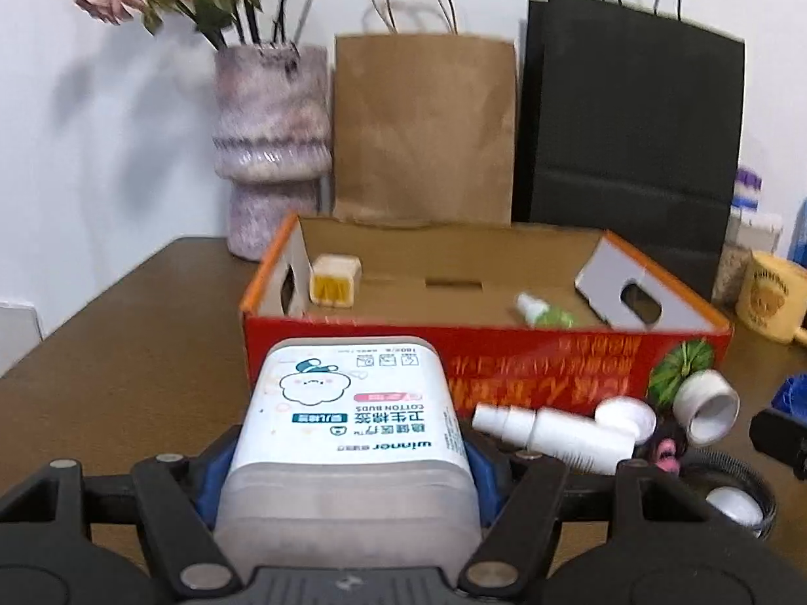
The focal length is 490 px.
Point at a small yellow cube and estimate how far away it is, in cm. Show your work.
Pixel: (335, 279)
Opposite edges: (310, 279), (358, 283)
Size in the image = √((358 - 310)² + (283 - 279)²) = 48 px
Physical size ≈ 4.3 cm
Depth = focal length · physical size / size in the image = 490 · 4.3 / 48 = 43.9 cm
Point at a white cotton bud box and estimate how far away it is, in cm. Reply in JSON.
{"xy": [348, 433], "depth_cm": 11.8}
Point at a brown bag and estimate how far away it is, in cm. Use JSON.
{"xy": [423, 132], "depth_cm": 50.6}
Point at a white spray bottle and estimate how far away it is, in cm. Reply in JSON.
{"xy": [557, 433], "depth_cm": 24.9}
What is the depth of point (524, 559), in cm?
6.3
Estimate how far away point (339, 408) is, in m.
0.126
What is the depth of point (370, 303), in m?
0.449
